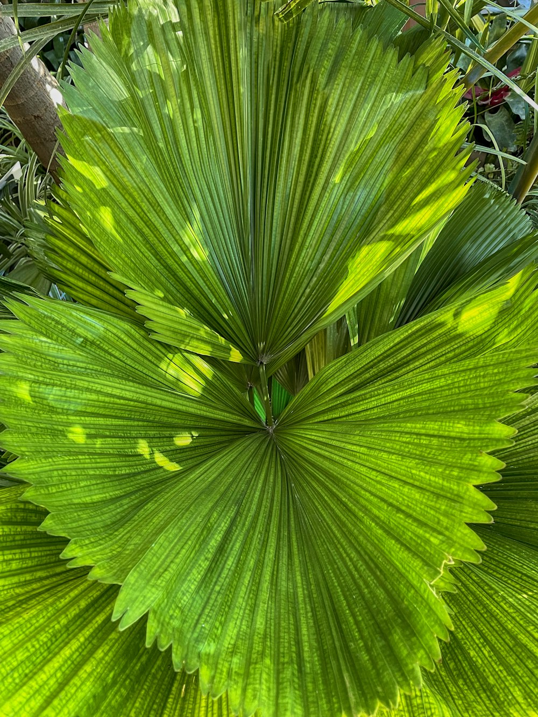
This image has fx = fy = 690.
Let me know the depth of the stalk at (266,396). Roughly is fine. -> 0.85m.
